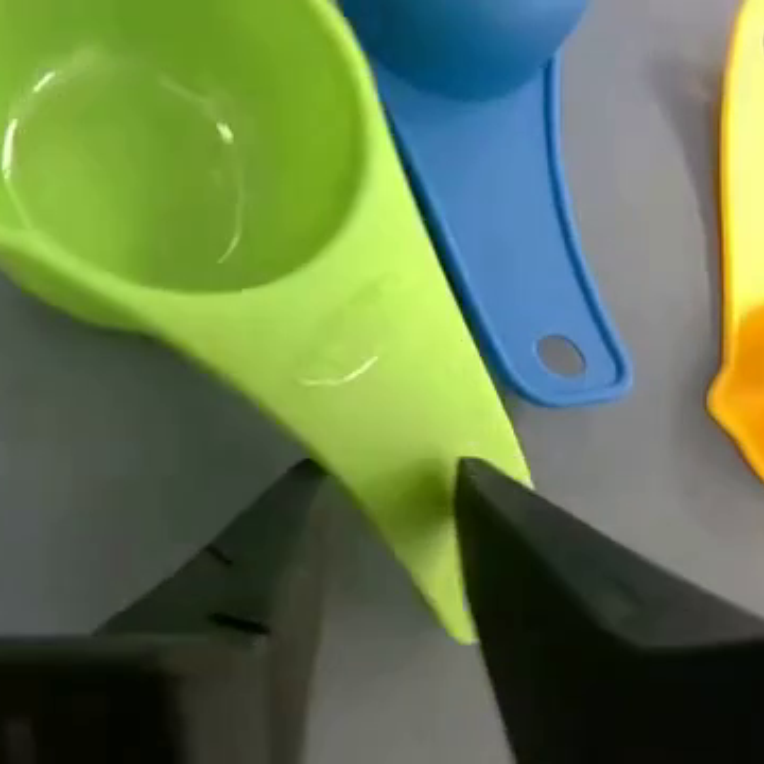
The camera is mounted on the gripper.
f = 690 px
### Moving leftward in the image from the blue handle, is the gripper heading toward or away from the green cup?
toward

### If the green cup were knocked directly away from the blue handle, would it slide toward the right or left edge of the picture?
left

